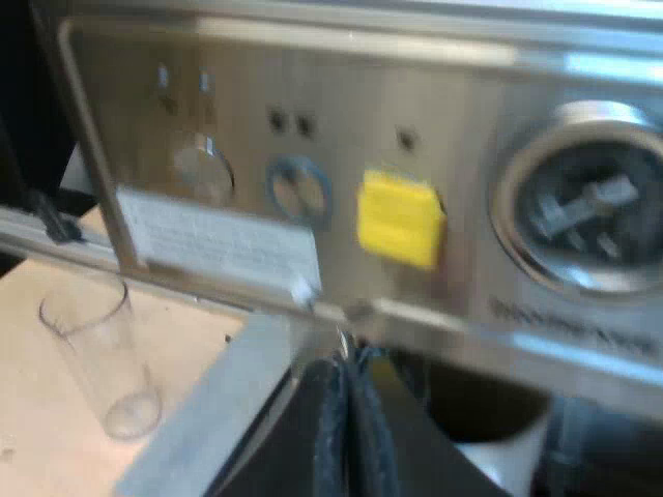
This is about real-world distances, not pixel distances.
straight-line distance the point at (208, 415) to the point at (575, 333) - 28.8 centimeters
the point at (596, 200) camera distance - 13.9 centimeters
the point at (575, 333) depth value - 16.1 centimeters
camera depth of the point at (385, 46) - 14.1 centimeters
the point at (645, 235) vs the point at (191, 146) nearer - The point at (645, 235)
